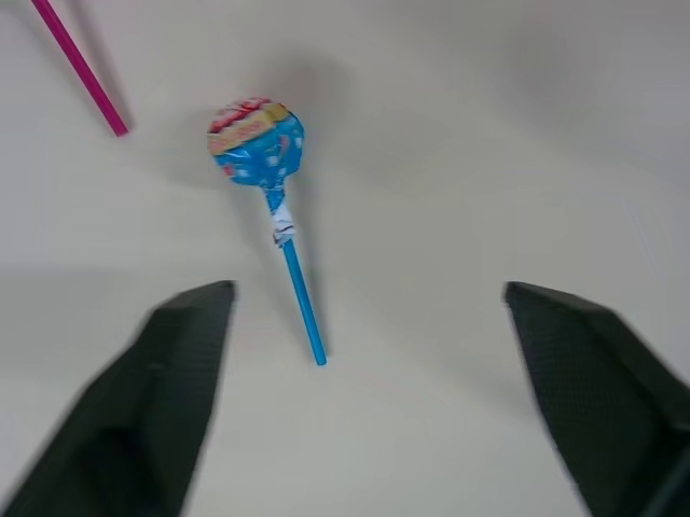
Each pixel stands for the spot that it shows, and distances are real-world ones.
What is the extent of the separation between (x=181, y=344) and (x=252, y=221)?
0.075m

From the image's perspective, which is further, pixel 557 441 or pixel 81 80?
pixel 81 80

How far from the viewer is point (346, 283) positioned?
0.148m

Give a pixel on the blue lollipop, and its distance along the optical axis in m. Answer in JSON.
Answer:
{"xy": [257, 141], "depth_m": 0.122}

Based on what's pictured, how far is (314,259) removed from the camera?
14.6cm

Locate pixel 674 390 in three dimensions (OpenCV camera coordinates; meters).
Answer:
(0.048, 0.019, 0.061)

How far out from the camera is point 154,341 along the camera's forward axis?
69 mm

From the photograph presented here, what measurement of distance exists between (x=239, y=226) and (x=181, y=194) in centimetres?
2.1

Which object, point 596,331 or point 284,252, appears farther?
point 284,252

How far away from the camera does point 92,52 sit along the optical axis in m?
0.125

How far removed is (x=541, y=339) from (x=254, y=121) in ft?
0.309

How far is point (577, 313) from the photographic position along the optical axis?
3.01 inches

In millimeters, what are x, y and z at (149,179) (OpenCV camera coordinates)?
(-62, -26, 135)

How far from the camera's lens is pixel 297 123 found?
0.126 metres

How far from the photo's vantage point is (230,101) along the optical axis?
133mm

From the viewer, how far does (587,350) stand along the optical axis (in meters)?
0.073

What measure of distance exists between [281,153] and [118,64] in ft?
0.187

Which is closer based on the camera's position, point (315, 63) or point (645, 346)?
point (645, 346)
